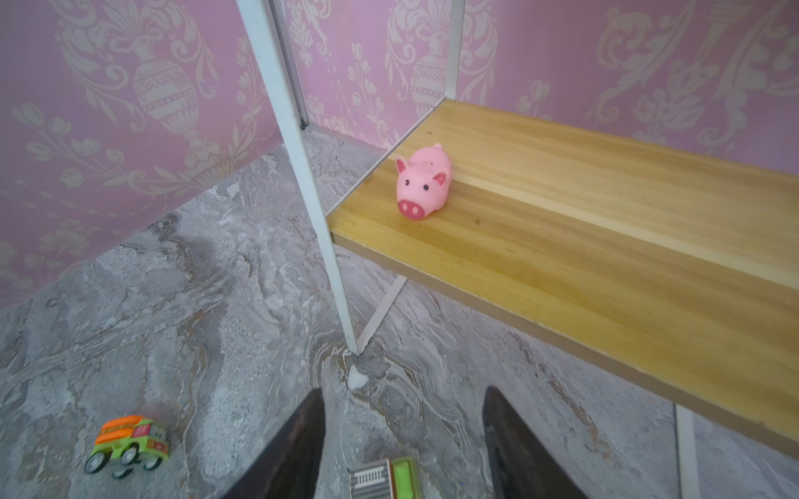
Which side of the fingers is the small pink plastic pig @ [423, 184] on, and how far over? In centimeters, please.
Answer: 1.2 centimeters right
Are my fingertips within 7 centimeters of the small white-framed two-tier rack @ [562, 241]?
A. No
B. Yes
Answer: A. No
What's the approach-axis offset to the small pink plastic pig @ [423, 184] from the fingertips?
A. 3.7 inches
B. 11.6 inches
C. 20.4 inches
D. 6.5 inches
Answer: A. 3.7 inches
